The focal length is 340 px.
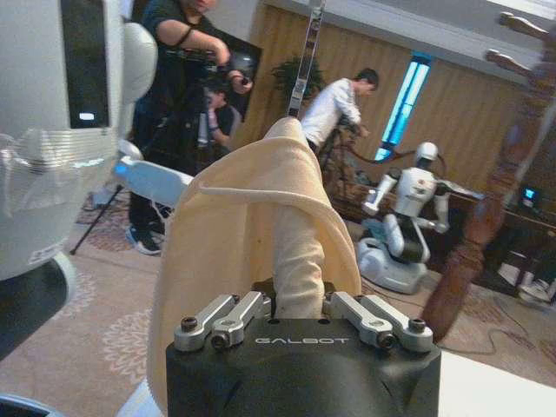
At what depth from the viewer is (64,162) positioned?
35.6 centimetres

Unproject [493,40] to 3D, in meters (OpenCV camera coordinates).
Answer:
(2.554, -1.989, 3.934)

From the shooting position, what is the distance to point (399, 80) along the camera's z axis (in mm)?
4755

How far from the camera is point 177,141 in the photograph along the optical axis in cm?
195.3

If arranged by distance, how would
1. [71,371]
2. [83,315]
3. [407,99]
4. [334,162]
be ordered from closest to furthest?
[71,371], [83,315], [334,162], [407,99]

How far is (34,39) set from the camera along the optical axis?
11.81 inches

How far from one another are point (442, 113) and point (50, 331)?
17.136 ft

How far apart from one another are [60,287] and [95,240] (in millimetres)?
1693

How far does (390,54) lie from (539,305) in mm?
3530

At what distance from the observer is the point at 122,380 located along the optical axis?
4.078ft

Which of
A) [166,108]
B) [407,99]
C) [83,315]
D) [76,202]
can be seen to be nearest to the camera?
[76,202]

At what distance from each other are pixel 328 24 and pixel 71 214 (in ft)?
16.314

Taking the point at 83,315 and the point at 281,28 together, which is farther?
the point at 281,28

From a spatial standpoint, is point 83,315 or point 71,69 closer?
point 71,69

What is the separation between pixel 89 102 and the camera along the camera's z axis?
14.65 inches

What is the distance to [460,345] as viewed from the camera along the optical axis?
7.194ft

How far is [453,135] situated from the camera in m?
4.939

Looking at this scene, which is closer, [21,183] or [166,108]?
[21,183]

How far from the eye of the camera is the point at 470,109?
481.5 cm

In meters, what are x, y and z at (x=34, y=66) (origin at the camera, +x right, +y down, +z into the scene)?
(-0.218, -0.131, 0.305)

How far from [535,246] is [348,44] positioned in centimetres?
334.9

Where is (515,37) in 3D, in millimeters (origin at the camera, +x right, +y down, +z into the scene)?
(2658, -1904, 3714)

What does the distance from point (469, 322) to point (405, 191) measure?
110.4 cm
